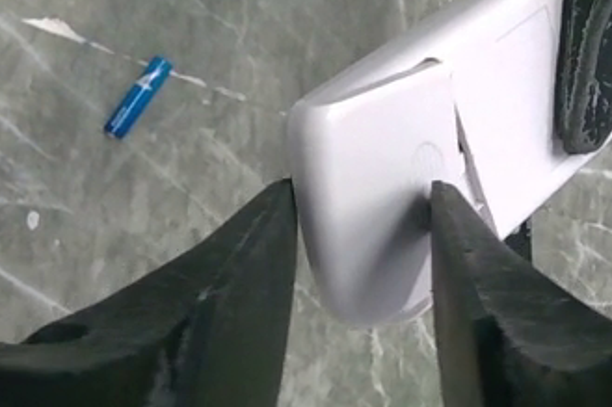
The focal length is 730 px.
- Forward distance along the gripper's pointing direction, fingertips to the blue battery seen at <159, 69>? Tell me briefly.
- Around 16 centimeters to go.
- Estimate the left/right move needed to align the gripper with the blue battery seen at <159, 69>. Tell me briefly.
- It comes to 10 centimeters left.
